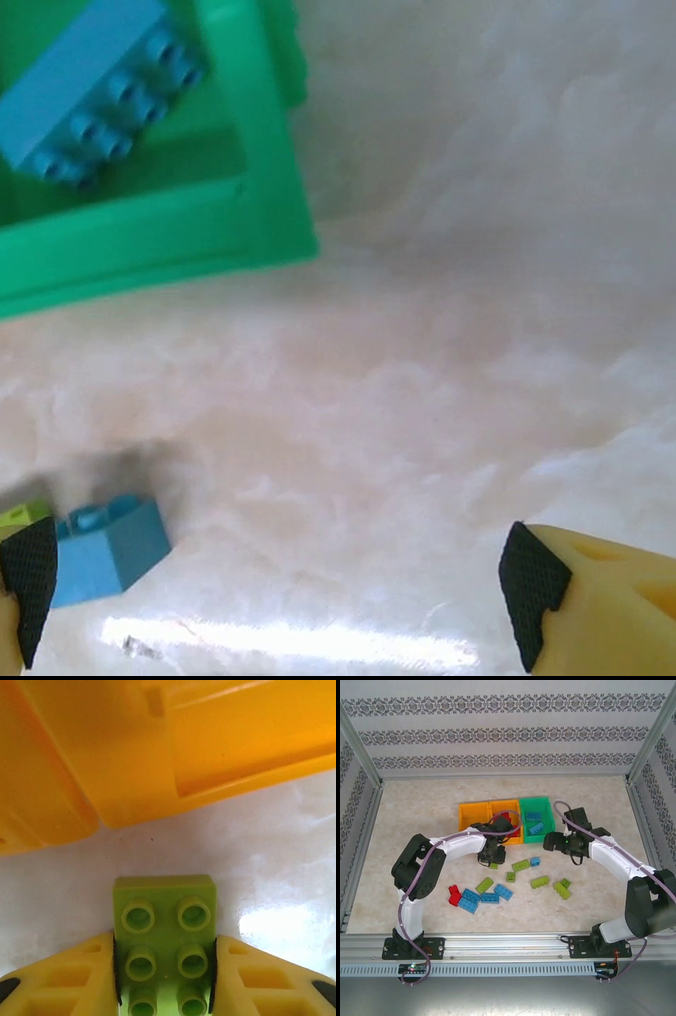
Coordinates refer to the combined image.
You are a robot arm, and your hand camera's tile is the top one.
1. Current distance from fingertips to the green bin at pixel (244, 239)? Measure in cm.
Approximately 8.1 cm.
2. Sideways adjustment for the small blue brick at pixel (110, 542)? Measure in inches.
Roughly 1.9 in to the left for the small blue brick at pixel (110, 542).
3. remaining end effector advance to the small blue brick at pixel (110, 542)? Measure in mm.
52 mm more.
